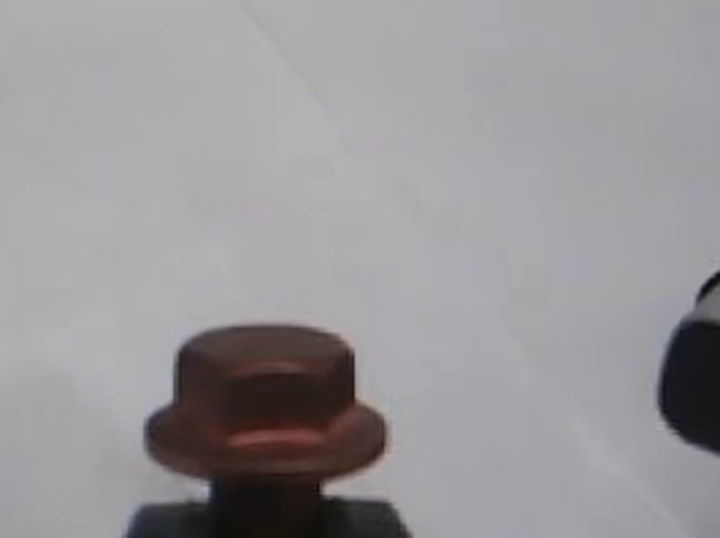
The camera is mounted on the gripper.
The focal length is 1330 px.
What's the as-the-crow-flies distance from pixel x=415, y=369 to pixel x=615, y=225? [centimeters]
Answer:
Close to 12.2 centimeters.
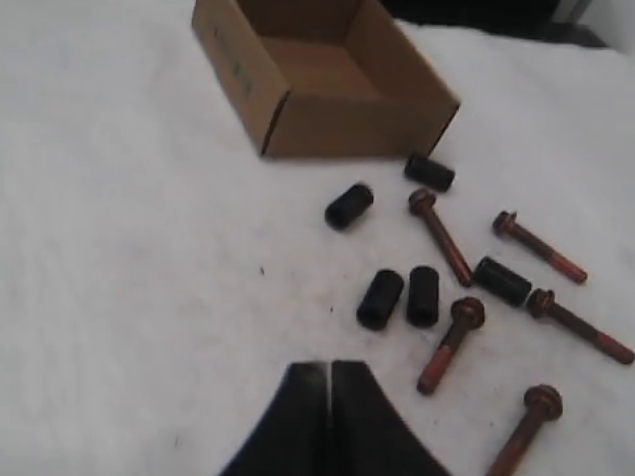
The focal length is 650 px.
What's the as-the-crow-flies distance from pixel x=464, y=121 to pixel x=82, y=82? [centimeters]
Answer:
Close to 31.3 centimeters.
